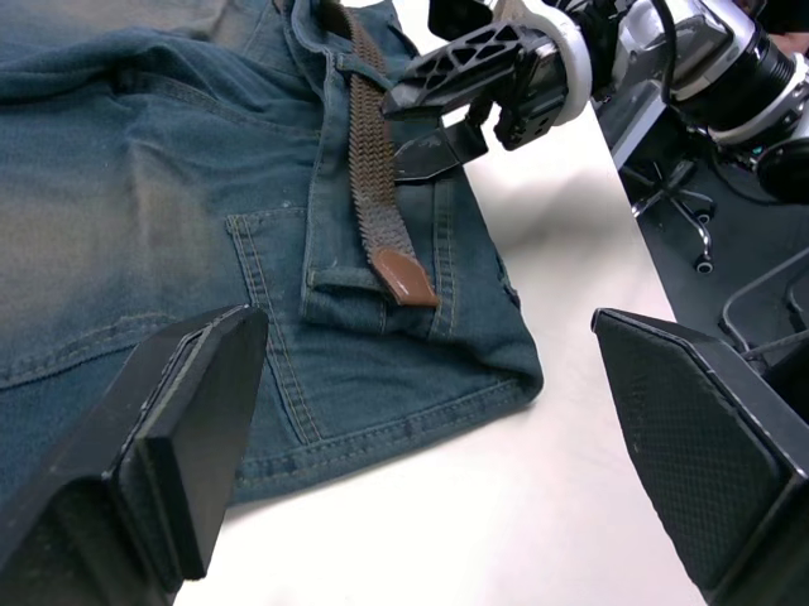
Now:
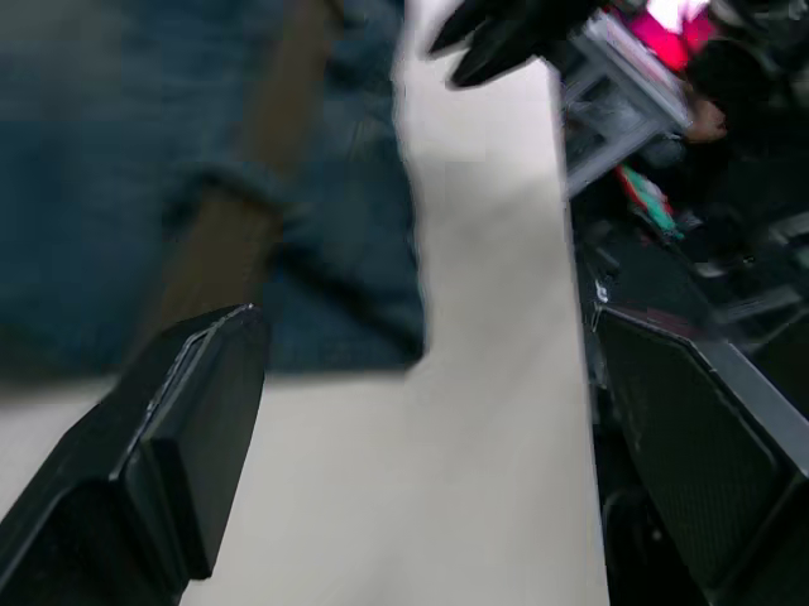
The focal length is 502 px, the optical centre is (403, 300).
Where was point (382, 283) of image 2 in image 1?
[486, 330]
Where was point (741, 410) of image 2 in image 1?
on the gripper
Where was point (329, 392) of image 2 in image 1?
[466, 444]
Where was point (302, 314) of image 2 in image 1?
[423, 381]
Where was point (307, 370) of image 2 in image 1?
[442, 430]
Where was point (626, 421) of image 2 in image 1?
on the gripper
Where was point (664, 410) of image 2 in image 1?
on the gripper
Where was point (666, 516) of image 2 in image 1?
on the gripper
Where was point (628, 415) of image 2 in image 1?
on the gripper
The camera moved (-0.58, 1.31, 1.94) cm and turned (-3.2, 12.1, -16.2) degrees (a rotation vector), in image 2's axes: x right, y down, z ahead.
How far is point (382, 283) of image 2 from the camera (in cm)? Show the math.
Same point in image 1: (486, 330)
Lens distortion: small
With the camera's turn undone = (486, 330) rotated by (3.2, -12.1, 16.2) degrees = (373, 309)
Disparity in y = 309 - 283 = 26 px
Pixels from centre = 309 - 300 = 9 px
Depth = (focal length * move down - pixels from centre * move ahead) / disparity = (502 * 1.31 - 9 * 1.94) / 26 = (657.62 - 17.46) / 26 = 640.16 / 26 = 24.6 cm
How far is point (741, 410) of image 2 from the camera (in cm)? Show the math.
Same point in image 1: it moves with the camera, so can't triangulate
Depth by eye ~ 6.1 cm
